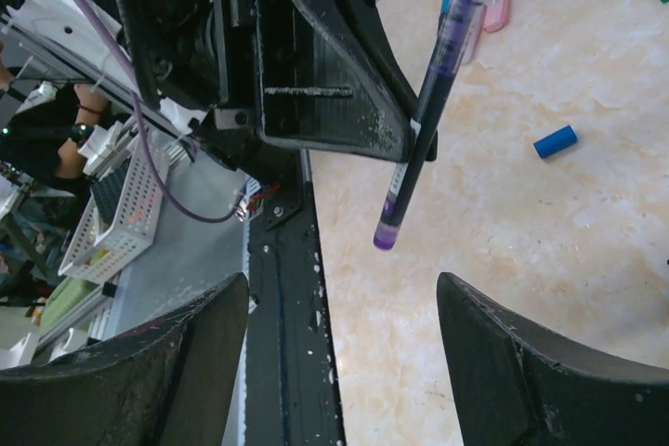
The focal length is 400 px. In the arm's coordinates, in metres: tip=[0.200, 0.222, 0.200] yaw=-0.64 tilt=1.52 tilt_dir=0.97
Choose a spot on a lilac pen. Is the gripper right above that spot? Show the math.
Lilac pen: at (456, 20)
Spot straight below the gripper: (512, 390)
Offset right in the image ≈ 0.071 m (as if seen from straight overhead; perspective puts the point's pixel left of the landing spot)
Offset up in the image ≈ 0.047 m
Image right, in the arm's axes = (cos(yaw), sin(yaw)) = (cos(-0.64), sin(-0.64)) = (0.802, -0.597)
Image up, in the arm's axes = (-sin(yaw), cos(yaw)) = (0.597, 0.802)
Move = offset right × image right + offset up × image up = 0.071 × (0.802, -0.597) + 0.047 × (0.597, 0.802) = (0.085, -0.005) m
Goal = tip + move = (0.200, 0.222) + (0.085, -0.005) = (0.285, 0.217) m
Distance to move = √(0.085² + (-0.005)²) = 0.085 m
Lined up (within 0.02 m)? 0.085 ≥ 0.02, so no
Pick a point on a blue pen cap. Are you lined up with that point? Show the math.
Blue pen cap: at (563, 138)
Spot straight below the gripper: (512, 390)
Offset right in the image ≈ 0.090 m
Offset up in the image ≈ 0.177 m
Image right, in the arm's axes = (cos(yaw), sin(yaw)) = (cos(-0.64), sin(-0.64)) = (0.802, -0.597)
Image up, in the arm's axes = (-sin(yaw), cos(yaw)) = (0.597, 0.802)
Move = offset right × image right + offset up × image up = 0.090 × (0.802, -0.597) + 0.177 × (0.597, 0.802) = (0.178, 0.088) m
Goal = tip + move = (0.200, 0.222) + (0.178, 0.088) = (0.378, 0.310) m
Distance to move = √(0.178² + 0.088²) = 0.199 m
Lined up (within 0.02 m)? 0.199 ≥ 0.02, so no
